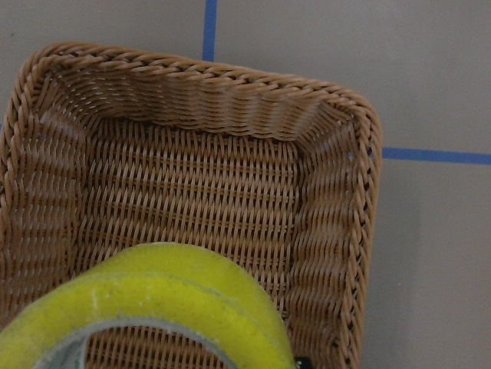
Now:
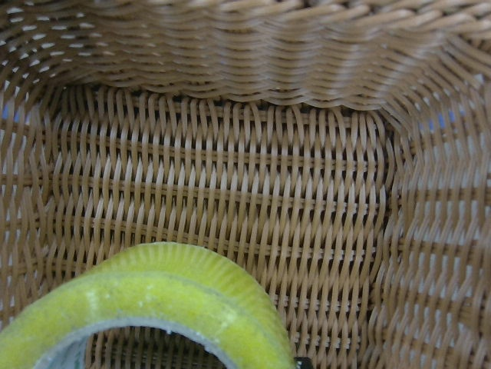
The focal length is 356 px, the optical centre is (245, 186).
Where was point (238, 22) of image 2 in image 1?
[212, 88]
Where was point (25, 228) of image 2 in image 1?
[69, 205]
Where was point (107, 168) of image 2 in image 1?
[125, 170]
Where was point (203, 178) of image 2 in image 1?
[187, 178]
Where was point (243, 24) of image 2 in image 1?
[215, 89]
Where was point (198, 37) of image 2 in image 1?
[189, 94]
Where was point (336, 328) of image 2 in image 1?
[270, 276]
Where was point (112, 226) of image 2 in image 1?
[126, 207]
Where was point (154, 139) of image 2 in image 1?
[157, 153]
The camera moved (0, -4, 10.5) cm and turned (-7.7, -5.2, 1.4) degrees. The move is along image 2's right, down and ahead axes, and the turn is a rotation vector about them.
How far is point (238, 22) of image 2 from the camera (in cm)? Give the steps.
In image 1: (212, 88)
Lens distortion: small
Without the rotation = (212, 88) rotated by (7.7, 5.2, -1.4) degrees = (241, 35)
Shift in y = 35 - 22 = 13 px
Pixels from centre = 35 - 186 = -151 px
Depth = (focal length * move down - pixels from centre * move ahead) / shift = (356 * (-4) - (-151) * 10.5) / 13 = (-1424 - (-1585.5)) / 13 = 161.5 / 13 = 12.4 cm
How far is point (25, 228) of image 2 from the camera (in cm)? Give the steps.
In image 1: (69, 205)
Lens distortion: small
Without the rotation = (69, 205) rotated by (7.7, 5.2, -1.4) degrees = (107, 161)
Shift in x = 107 - 25 = 82 px
Pixels from centre = 107 - 245 = -138 px
Depth = (focal length * move right - pixels from centre * move ahead) / shift = (356 * 0 - (-138) * 10.5) / 82 = (0 - (-1449)) / 82 = 1449 / 82 = 17.7 cm
